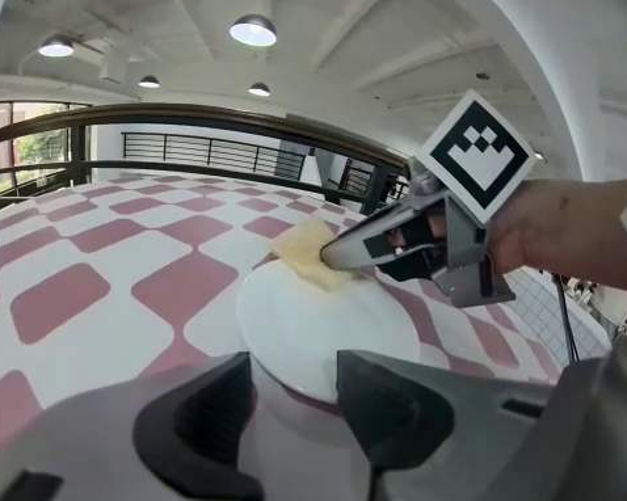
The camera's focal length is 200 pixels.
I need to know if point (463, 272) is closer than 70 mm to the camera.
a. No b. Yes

a

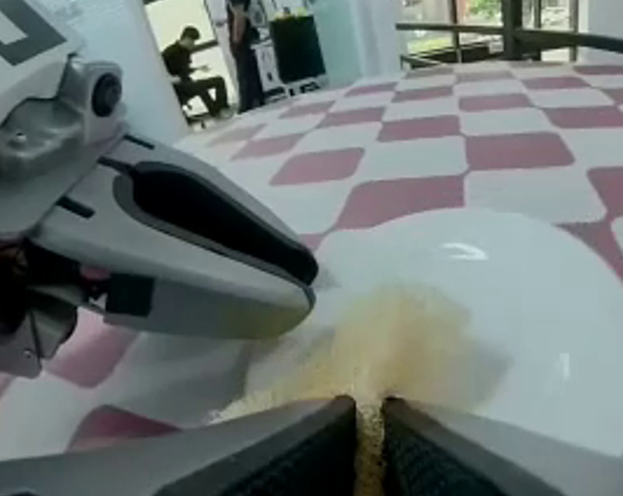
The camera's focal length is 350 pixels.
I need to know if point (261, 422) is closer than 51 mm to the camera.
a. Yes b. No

b

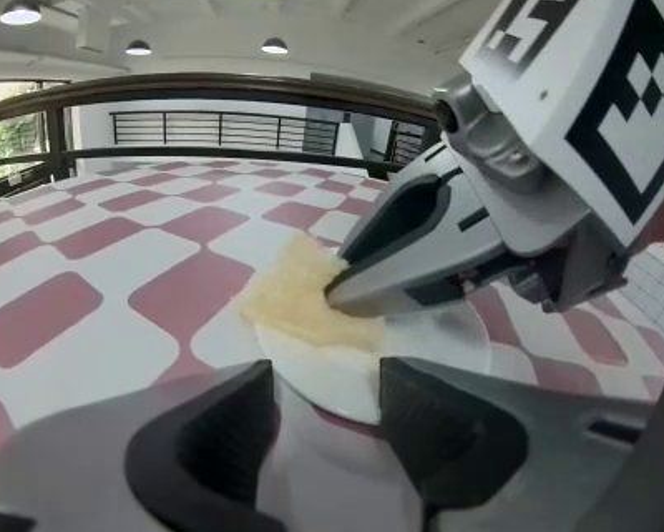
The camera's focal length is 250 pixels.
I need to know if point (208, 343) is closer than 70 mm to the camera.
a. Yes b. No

b

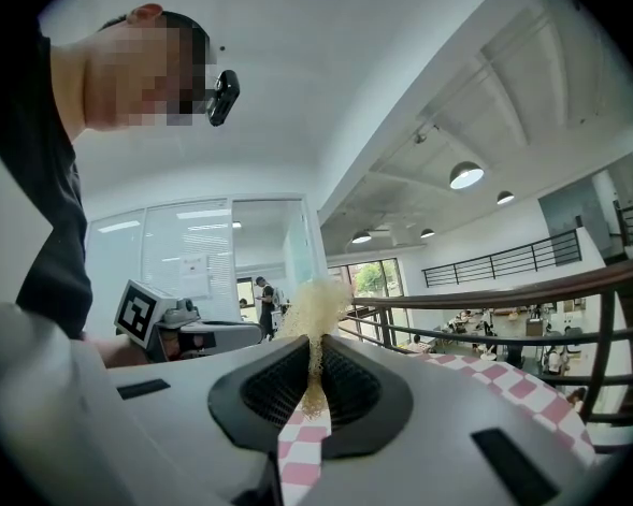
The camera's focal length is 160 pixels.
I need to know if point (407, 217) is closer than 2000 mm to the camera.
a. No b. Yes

a

